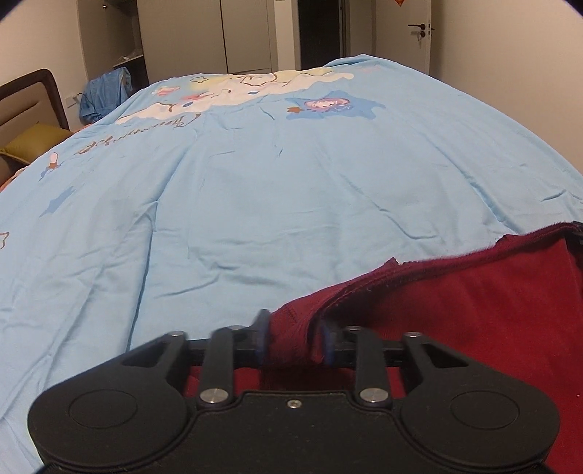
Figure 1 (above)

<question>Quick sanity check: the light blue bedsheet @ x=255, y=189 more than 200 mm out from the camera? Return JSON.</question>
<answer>{"estimate": true}</answer>
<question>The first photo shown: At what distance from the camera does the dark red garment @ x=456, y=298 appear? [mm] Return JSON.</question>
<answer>{"estimate_mm": 182}</answer>
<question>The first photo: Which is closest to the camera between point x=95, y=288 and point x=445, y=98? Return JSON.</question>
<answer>{"estimate": "point x=95, y=288"}</answer>
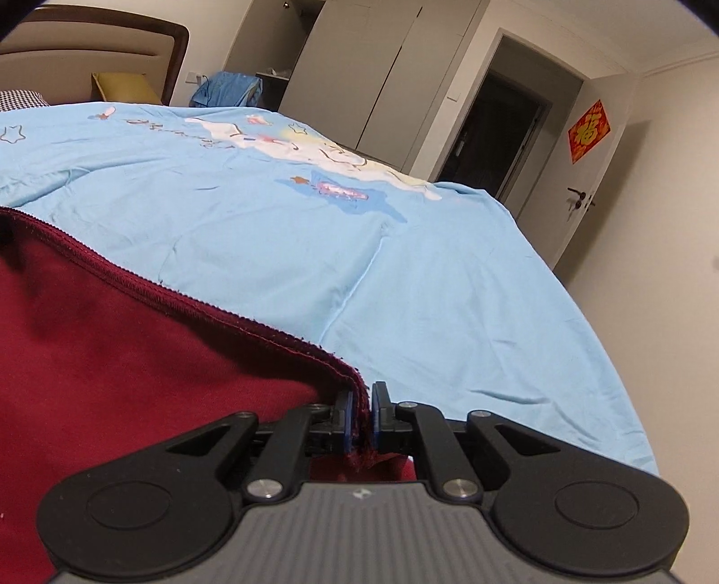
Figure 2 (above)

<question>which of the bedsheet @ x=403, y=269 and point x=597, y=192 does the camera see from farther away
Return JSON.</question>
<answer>{"estimate": "point x=597, y=192"}</answer>
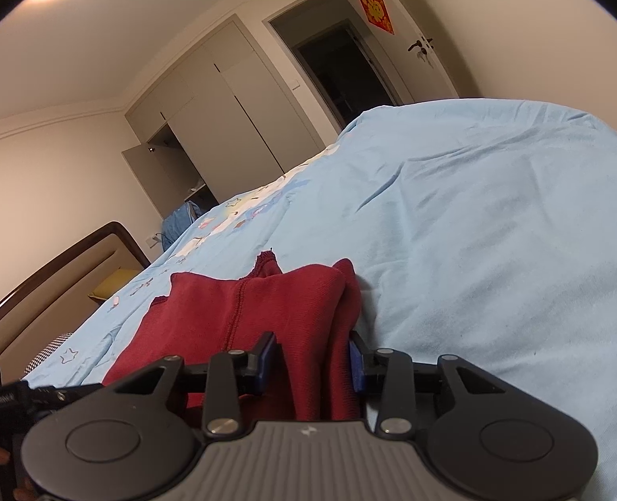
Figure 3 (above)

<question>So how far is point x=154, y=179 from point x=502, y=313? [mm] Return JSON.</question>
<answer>{"estimate_mm": 3602}</answer>
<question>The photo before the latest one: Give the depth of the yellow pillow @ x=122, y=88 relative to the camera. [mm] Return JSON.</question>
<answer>{"estimate_mm": 1077}</answer>
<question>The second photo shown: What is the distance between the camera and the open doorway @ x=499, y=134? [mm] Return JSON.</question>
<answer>{"estimate_mm": 3537}</answer>
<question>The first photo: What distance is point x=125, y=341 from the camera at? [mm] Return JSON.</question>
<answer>{"estimate_mm": 185}</answer>
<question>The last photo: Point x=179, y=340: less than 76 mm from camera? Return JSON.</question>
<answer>{"estimate": false}</answer>
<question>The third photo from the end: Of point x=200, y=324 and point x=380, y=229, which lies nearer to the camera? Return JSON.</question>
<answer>{"estimate": "point x=200, y=324"}</answer>
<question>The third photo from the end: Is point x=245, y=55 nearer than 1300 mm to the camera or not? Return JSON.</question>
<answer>{"estimate": false}</answer>
